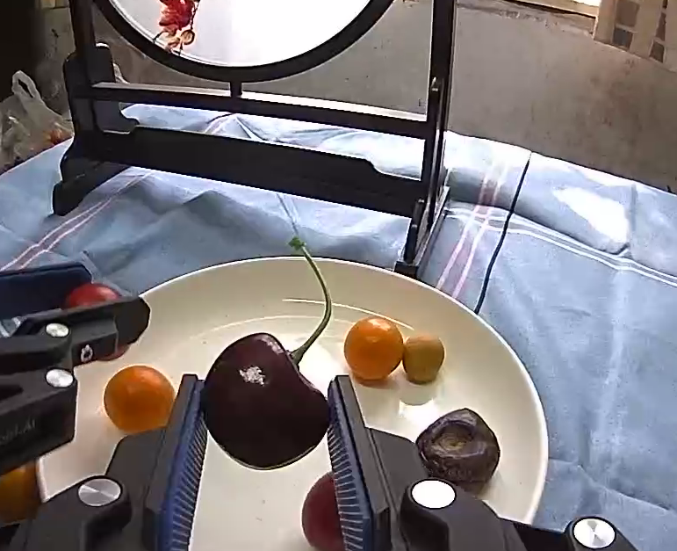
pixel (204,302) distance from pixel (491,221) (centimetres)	27
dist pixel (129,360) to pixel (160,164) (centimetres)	25
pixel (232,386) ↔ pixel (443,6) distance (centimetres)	31
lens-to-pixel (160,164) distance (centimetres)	49
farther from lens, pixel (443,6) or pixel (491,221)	pixel (491,221)
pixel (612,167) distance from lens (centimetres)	98
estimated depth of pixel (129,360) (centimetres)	30
